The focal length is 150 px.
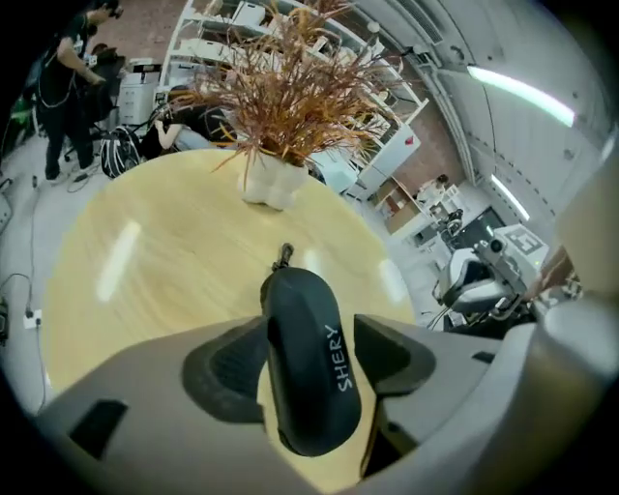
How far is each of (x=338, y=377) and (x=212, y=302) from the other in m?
0.126

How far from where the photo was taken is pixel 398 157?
6.141 feet

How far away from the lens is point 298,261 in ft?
0.643

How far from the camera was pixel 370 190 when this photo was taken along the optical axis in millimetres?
2359

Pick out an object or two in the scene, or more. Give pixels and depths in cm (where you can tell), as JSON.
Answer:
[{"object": "vase", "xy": [270, 182], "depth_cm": 18.3}, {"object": "case", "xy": [307, 360], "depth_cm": 9.2}, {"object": "person", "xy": [68, 67]}]

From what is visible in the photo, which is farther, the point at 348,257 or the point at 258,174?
the point at 348,257

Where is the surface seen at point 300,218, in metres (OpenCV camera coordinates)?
(-0.018, -0.049, 0.252)

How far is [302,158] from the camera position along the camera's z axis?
163 mm

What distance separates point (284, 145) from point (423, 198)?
323.9 cm

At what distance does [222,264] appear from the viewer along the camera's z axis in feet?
0.464

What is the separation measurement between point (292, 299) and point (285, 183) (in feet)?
0.495

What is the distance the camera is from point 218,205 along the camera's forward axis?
0.178 m

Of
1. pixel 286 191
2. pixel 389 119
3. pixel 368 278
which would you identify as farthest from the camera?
pixel 389 119

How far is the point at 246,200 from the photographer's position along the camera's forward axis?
206mm

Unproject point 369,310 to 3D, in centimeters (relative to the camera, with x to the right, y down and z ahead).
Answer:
(9.4, 10.3, 21.0)

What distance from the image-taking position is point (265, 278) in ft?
0.517

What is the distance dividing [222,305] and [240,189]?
0.519ft

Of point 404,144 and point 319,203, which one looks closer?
point 319,203
